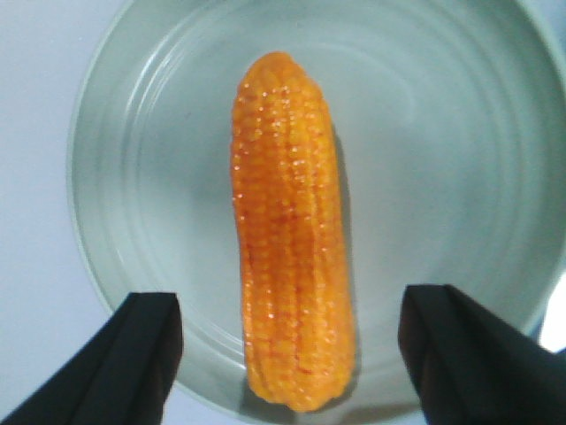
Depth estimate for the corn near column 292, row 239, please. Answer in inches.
6.0

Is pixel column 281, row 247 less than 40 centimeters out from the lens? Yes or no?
Yes.

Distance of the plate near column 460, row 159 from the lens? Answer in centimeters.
16.7

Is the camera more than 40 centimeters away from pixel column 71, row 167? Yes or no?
No.

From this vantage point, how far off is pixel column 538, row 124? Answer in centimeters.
14.7

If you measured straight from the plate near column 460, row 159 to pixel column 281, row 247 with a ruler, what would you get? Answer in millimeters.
77

